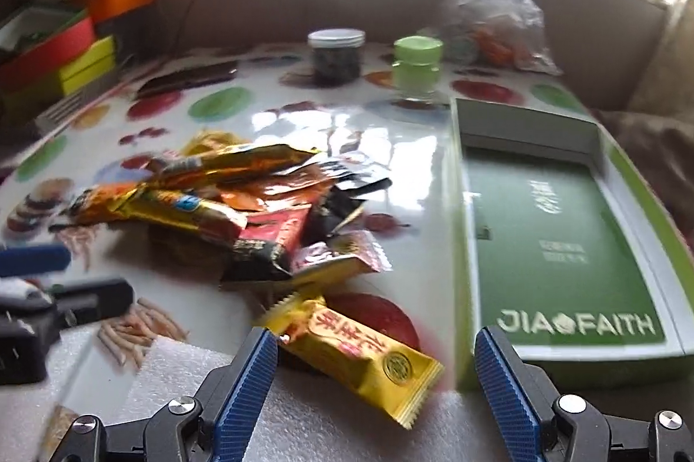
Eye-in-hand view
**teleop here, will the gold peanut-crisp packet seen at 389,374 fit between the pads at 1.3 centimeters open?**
No.

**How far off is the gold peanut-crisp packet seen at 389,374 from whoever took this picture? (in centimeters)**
Around 13.3 centimeters.

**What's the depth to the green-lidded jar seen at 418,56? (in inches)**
Around 14.0 inches.

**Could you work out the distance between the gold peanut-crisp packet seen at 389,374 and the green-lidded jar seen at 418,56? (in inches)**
Around 13.2 inches.

